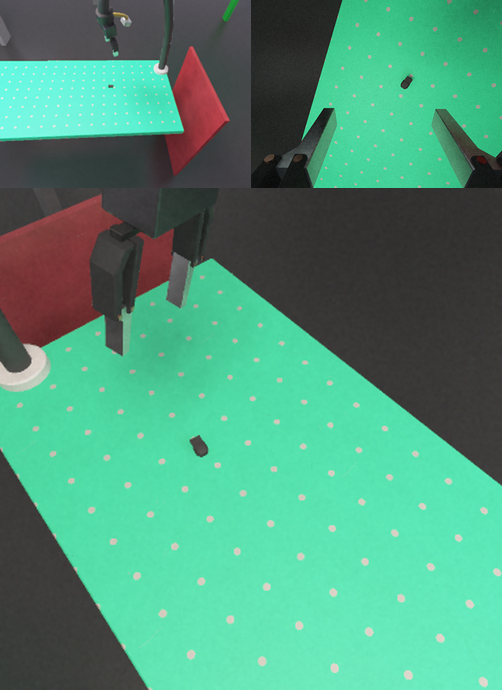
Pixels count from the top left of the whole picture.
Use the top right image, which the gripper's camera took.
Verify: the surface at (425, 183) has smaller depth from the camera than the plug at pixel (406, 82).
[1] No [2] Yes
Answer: 1
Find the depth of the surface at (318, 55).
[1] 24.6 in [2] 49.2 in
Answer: 2
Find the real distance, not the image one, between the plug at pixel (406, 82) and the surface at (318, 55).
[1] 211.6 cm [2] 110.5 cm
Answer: 2
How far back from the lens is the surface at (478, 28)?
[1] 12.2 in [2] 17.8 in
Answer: 1
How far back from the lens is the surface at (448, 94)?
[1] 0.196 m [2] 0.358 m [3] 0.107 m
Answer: 2
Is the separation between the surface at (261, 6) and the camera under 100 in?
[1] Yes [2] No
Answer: 1
